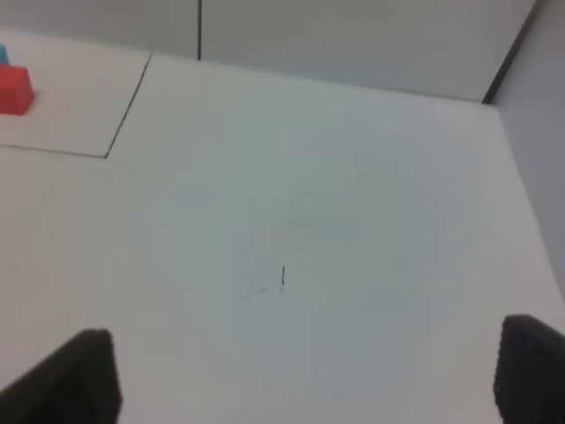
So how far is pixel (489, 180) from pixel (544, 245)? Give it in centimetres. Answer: 11.0 centimetres
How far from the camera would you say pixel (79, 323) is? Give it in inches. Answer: 18.1 inches
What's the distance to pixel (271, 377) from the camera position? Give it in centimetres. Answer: 45.2 centimetres
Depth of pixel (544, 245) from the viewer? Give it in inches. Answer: 24.5 inches
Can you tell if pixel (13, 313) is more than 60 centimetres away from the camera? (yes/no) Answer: no
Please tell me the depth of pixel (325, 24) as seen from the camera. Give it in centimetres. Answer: 71.2 centimetres
